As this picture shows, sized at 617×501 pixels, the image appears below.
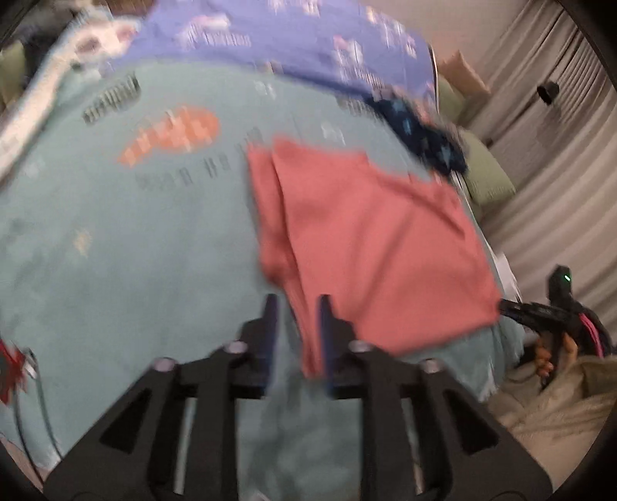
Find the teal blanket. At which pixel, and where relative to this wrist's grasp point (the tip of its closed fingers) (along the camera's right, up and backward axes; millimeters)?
[115, 246], offset (-174, 31, -47)

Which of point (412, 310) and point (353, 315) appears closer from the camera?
point (353, 315)

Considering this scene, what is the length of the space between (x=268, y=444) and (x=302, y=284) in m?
0.129

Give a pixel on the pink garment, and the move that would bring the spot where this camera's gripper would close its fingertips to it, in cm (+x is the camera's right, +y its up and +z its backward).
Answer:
(370,239), offset (7.4, 3.8, -10.5)

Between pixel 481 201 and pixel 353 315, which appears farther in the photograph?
pixel 481 201

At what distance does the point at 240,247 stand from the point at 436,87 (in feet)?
4.789

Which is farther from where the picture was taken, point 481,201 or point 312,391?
point 481,201

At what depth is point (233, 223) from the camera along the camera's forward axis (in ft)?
0.688

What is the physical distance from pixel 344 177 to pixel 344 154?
0.064 m

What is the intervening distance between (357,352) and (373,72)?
3.731ft

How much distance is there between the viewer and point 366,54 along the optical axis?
2.631ft

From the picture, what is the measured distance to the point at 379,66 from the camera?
32.87 inches

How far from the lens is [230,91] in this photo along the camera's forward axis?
1.148 ft

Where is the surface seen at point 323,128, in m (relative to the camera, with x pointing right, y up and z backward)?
(0.043, 0.193, -0.367)

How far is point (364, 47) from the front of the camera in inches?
31.27

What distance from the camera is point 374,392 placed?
0.056 meters

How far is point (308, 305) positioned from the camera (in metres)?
0.174

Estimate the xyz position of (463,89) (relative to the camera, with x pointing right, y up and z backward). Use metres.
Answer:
(1.089, 1.008, -1.023)

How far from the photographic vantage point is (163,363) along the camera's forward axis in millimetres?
65
